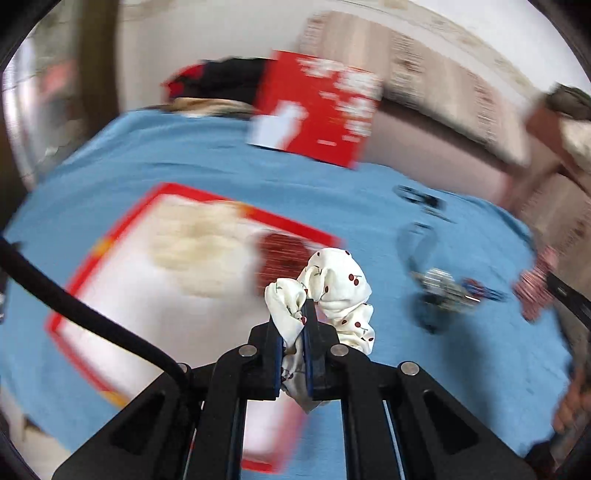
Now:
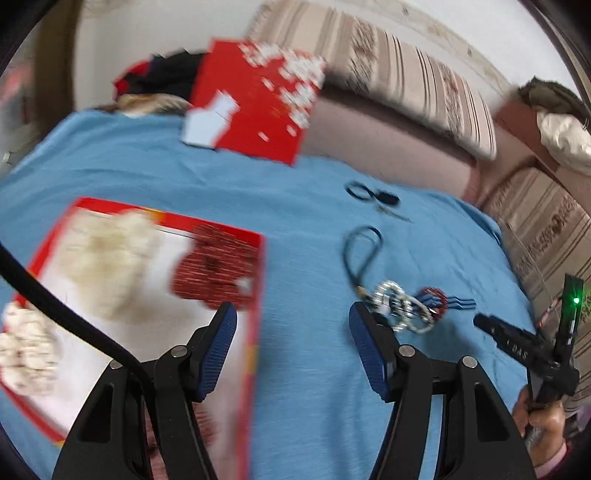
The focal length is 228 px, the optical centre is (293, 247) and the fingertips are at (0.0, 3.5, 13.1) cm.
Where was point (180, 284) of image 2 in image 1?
[266, 272]
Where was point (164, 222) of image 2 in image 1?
[246, 214]
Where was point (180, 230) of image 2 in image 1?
[260, 222]
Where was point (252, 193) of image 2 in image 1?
[321, 192]
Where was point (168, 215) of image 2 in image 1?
[248, 207]
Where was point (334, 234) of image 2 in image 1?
[391, 229]
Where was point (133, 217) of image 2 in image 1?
[219, 207]
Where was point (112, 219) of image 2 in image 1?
[198, 207]
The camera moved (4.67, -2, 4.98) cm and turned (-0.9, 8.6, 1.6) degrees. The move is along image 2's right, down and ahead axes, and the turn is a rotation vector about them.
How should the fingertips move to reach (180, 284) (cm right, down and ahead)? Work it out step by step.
In image 1: (266, 272)
Lens distortion: too large to triangulate
Depth by eye ≈ 18.5 cm
Right of the camera ≈ -10.2 cm
Down from the camera ≈ 3.3 cm
Offset = (right, down, depth) − fingertips = (-10.2, 3.3, 18.5) − (0.0, 3.5, 13.1) = (-10.2, -0.2, 5.4) cm
Between the fingers? no
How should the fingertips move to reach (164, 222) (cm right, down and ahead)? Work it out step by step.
In image 1: (246, 214)
Lens distortion: too large to triangulate
Depth by eye ≈ 22.9 cm
Right of the camera ≈ -14.8 cm
Down from the camera ≈ -2.8 cm
Offset = (right, down, depth) − fingertips = (-14.8, -2.8, 22.9) − (0.0, 3.5, 13.1) = (-14.8, -6.3, 9.8) cm
Between the fingers? no
